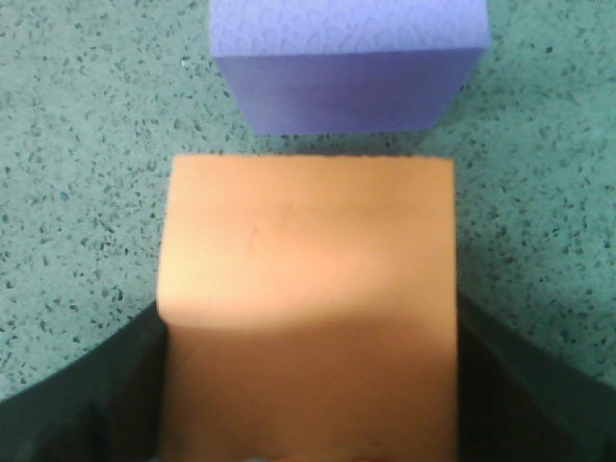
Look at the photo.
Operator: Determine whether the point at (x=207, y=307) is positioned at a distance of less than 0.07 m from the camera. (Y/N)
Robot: N
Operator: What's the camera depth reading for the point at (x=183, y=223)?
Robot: 0.097 m or so.
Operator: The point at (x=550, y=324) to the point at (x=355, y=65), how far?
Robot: About 0.104 m, straight-line.
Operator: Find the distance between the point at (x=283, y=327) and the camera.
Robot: Maybe 0.092 m.
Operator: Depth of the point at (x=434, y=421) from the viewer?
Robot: It's 0.089 m away.
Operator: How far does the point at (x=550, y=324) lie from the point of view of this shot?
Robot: 0.150 m from the camera.
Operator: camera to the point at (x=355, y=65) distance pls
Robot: The depth is 0.108 m.
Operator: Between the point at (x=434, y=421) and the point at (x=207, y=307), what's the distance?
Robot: My estimate is 0.048 m.
